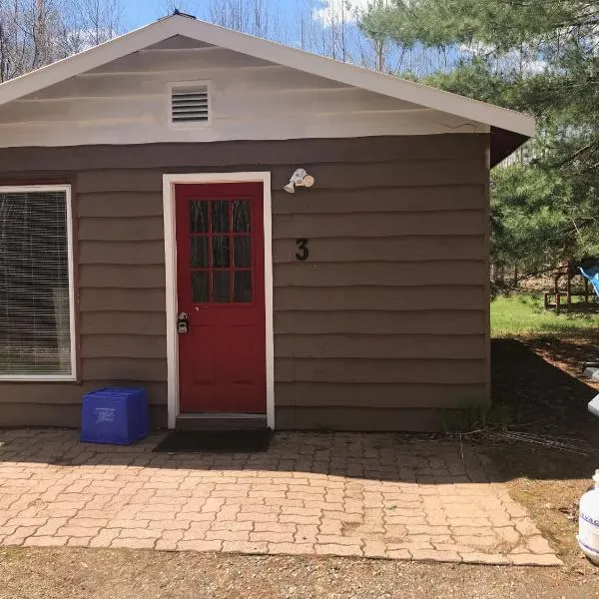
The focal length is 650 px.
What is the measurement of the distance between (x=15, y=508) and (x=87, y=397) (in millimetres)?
1301

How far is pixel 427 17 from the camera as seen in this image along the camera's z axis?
25.9 feet

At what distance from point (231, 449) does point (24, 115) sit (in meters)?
3.23

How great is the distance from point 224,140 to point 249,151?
223 millimetres

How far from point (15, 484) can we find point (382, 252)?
312cm

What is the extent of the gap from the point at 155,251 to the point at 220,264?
54 cm

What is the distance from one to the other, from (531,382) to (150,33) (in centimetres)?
484

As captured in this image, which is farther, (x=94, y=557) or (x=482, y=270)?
(x=482, y=270)

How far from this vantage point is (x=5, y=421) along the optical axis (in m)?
5.57

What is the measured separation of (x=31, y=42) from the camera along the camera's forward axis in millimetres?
15633

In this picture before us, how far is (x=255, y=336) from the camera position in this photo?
5.42m

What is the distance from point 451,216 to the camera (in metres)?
5.14

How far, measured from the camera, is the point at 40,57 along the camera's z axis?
15.5 m

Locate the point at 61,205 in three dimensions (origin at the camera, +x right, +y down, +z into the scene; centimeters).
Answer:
(-200, -79, 548)

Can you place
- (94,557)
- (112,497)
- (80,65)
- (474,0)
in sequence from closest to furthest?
(94,557), (112,497), (80,65), (474,0)

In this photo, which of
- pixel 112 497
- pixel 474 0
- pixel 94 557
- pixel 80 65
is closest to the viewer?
pixel 94 557

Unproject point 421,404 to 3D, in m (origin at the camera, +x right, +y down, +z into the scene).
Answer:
(0.99, 0.85, 5.25)

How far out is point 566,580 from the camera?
3020 mm

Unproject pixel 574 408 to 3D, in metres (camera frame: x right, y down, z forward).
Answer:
(2.45, 0.97, 5.80)

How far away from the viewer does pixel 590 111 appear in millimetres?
7059

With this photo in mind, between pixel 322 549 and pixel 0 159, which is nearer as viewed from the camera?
pixel 322 549

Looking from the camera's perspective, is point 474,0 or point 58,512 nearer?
point 58,512

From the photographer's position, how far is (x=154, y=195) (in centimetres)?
534
